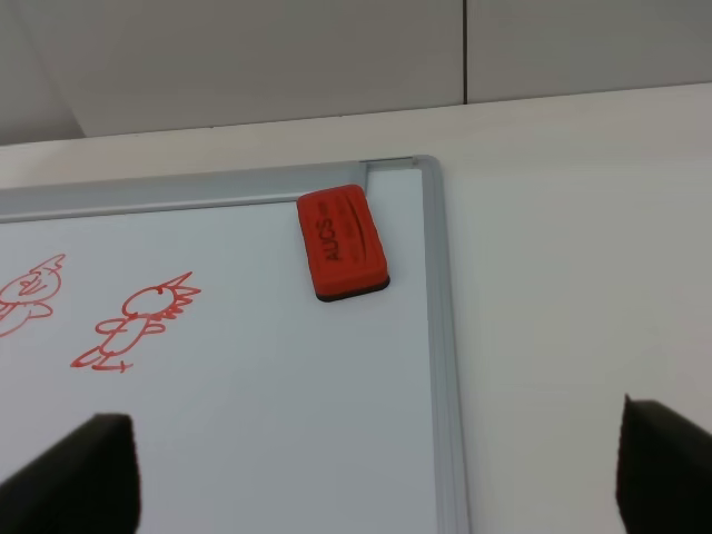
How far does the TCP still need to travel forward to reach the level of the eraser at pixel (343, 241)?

0.386 m

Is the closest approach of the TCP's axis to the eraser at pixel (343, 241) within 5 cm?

No

